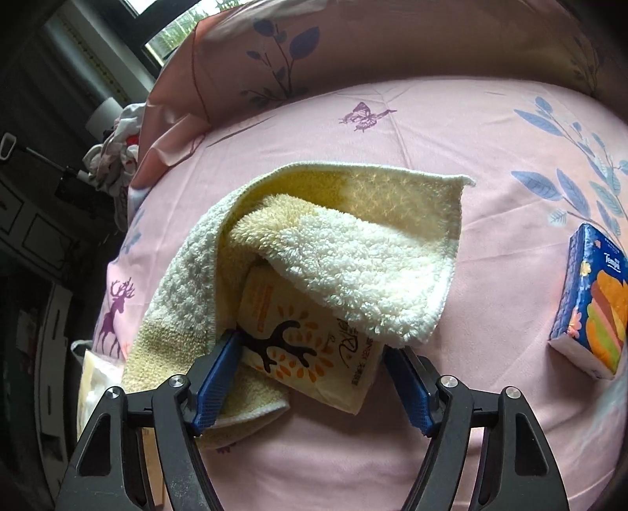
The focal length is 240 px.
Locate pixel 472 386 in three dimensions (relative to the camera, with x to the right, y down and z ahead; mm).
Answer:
(76, 55, 86)

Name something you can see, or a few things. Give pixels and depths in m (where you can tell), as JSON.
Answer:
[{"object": "pink sheet", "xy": [353, 440], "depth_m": 0.096}, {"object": "blue tissue pack", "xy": [593, 307]}]

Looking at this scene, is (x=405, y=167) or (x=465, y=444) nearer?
(x=465, y=444)

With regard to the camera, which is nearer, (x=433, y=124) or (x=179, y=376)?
(x=179, y=376)

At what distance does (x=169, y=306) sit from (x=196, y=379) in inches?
1.72

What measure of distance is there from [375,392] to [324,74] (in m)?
0.385

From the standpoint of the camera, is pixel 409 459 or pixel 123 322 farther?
pixel 123 322

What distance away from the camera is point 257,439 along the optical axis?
0.363ft

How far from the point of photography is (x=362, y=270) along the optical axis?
8.6 cm

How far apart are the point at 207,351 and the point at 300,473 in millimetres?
82

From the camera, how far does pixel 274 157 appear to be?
216mm

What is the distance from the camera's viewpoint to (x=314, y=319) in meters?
0.097

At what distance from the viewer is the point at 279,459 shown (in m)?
0.102

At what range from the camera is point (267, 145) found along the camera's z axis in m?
0.232

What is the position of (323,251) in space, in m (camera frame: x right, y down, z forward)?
(0.004, -0.006, 0.087)

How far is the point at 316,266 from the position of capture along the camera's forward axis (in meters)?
0.085

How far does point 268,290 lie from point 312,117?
21.7 cm

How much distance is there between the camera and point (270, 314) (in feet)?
0.331
